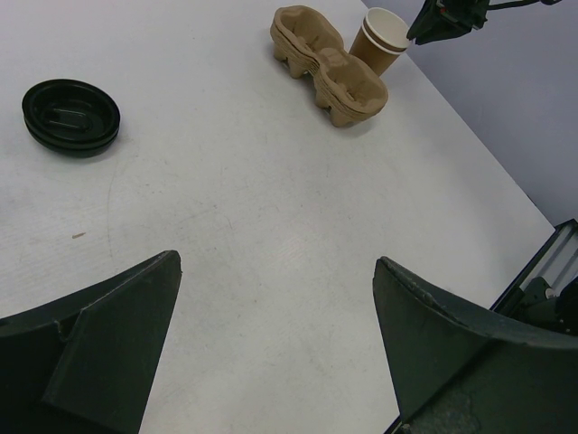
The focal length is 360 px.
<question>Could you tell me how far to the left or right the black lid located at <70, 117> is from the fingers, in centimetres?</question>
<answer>left by 23.6 cm</answer>
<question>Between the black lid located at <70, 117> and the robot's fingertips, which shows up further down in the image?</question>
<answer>the robot's fingertips</answer>
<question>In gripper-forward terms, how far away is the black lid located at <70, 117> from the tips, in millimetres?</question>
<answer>247 mm</answer>
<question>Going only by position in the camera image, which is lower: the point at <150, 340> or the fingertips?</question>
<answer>the point at <150, 340></answer>
